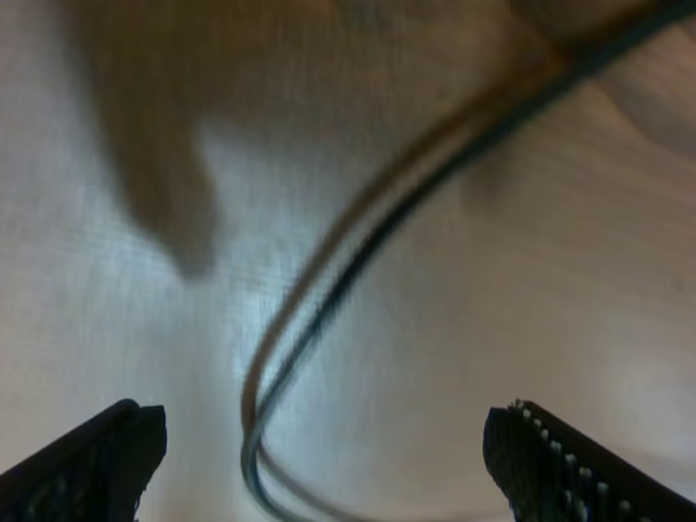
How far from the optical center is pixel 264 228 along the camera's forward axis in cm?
11.3

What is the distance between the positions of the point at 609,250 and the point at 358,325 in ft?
0.24

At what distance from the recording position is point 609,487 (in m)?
0.06

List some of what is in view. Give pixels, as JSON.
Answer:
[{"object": "black cable", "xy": [344, 277]}]

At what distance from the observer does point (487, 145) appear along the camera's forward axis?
109 mm

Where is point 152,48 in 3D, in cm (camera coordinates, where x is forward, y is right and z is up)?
(8.7, -3.7, 4.0)

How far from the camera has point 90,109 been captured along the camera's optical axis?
9.1 cm

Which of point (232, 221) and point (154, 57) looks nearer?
point (154, 57)

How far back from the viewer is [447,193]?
11.5cm

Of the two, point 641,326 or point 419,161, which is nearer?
point 419,161

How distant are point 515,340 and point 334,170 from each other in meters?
0.08

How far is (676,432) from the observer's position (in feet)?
0.63

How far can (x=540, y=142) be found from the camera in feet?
0.36

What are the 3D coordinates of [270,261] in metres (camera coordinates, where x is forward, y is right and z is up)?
(0.118, -0.020, 0.000)

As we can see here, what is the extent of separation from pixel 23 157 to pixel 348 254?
7.5cm

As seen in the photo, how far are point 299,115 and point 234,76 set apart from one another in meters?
0.01

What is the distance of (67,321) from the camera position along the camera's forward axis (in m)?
0.12
